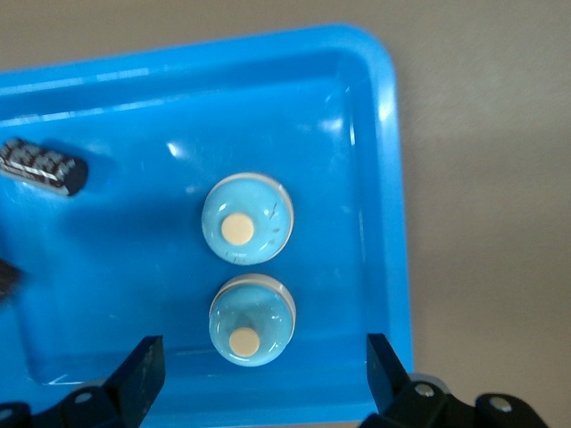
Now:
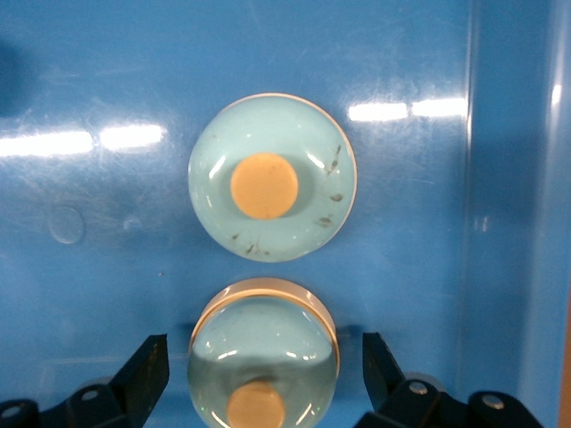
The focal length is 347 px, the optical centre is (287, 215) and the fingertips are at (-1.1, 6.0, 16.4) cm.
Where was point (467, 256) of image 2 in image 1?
[364, 250]
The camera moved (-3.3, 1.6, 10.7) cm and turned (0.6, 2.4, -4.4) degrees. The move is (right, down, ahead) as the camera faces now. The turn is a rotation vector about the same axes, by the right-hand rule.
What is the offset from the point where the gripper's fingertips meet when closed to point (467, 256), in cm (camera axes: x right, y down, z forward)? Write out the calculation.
Match in image 1: (364, 250)
Lens distortion: small
Corrected for the turn = (364, 250) rotated by (-0.6, -2.4, 4.4) degrees = (346, 259)
Parallax in x = 346 - 467 = -121 px
Pixels from centre = 346 - 287 = 59 px
Depth = (focal length · move right - pixels from centre · move ahead) / parallax = (347 · (-3.3) - 59 · 10.7) / (-121) = (-1145.1 - 631.3) / (-121) = -1776.4 / (-121) = 14.7 cm
Right of the camera = (x - centre x) · depth / focal length = (467 - 287) · 14.7 / 347 = 7.6 cm
Down from the camera = (y - centre y) · depth / focal length = (256 - 215) · 14.7 / 347 = 1.7 cm
From the fingertips = (right, down, depth) - fingertips = (7.6, 1.7, 14.7) - (-1.1, 6.0, 16.4) = (8.7, -4.3, -1.7) cm
Would the fingertips close on that exact spot? no
